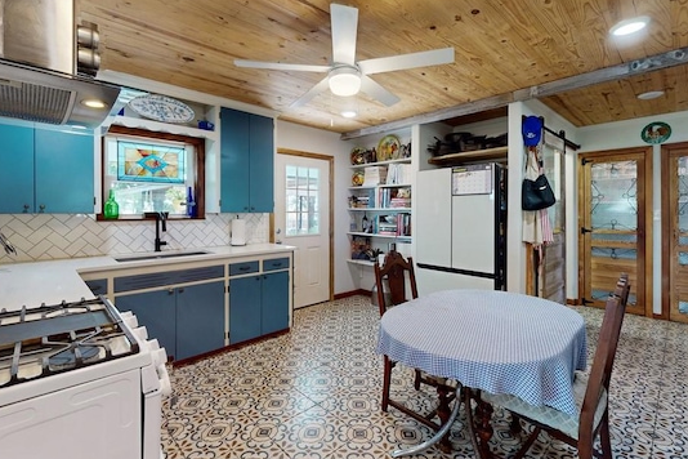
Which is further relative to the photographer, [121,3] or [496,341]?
[121,3]

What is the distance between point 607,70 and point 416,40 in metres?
1.64

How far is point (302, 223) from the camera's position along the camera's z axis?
15.4 feet

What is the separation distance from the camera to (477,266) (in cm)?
338

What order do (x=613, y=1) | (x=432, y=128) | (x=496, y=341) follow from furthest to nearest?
(x=432, y=128), (x=613, y=1), (x=496, y=341)

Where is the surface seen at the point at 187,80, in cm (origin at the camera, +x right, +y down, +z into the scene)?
(-136, -130, 298)

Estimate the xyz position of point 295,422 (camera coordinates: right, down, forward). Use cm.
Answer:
(-30, 120, 217)

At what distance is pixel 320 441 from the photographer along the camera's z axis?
78.3 inches

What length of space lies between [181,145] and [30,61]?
243cm

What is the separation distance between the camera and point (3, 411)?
767mm

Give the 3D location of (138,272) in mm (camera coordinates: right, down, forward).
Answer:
(-1564, 327, 2657)

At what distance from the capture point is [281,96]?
10.9ft

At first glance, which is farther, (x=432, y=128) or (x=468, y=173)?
(x=432, y=128)

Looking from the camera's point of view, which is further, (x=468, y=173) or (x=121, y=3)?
(x=468, y=173)

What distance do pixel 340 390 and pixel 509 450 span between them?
3.75 feet

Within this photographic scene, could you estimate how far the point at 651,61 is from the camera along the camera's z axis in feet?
7.91

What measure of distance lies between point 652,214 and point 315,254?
4.21 meters

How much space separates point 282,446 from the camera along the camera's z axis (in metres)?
1.95

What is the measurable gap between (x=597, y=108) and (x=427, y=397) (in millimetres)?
3558

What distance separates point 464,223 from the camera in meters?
3.47

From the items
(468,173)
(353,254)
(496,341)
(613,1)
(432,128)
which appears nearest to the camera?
(496,341)

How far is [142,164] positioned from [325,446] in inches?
112

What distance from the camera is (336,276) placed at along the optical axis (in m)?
5.07
